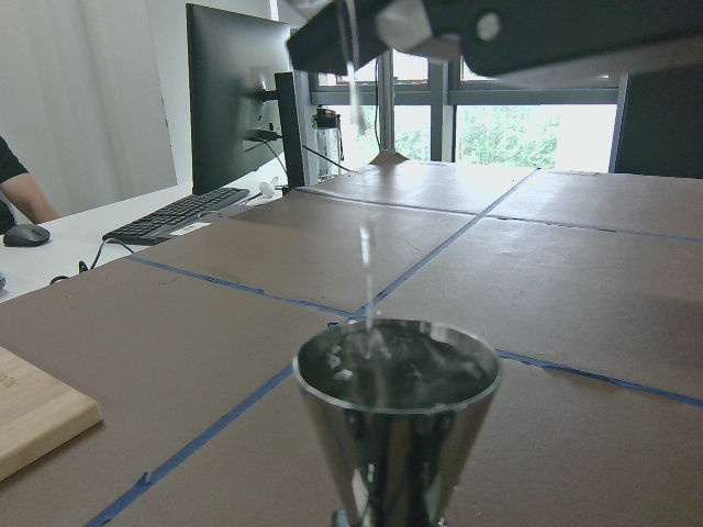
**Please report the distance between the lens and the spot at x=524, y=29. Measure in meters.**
about 0.088 m

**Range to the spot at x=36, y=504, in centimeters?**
about 32.5 cm

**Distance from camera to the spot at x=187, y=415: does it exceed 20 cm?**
yes

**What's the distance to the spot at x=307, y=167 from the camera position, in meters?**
about 1.198 m

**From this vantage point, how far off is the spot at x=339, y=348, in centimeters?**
about 14.4 cm

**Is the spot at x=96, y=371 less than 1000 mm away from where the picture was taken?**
yes

